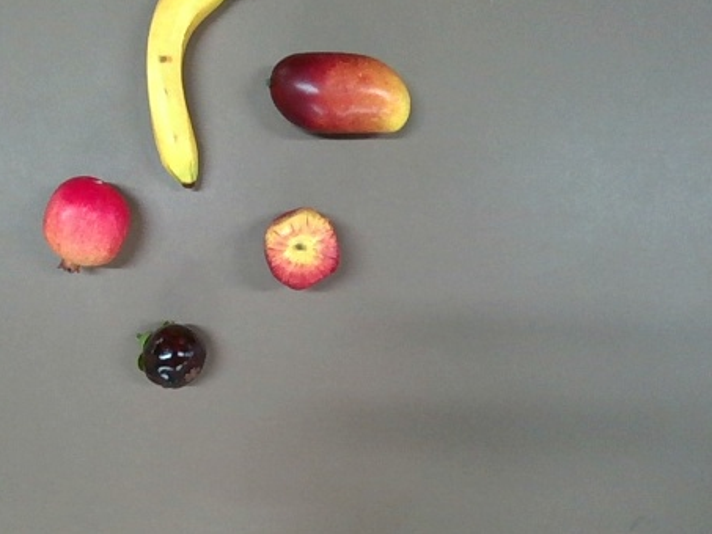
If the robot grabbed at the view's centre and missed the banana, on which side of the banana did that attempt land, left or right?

right

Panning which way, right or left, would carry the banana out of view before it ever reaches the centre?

right

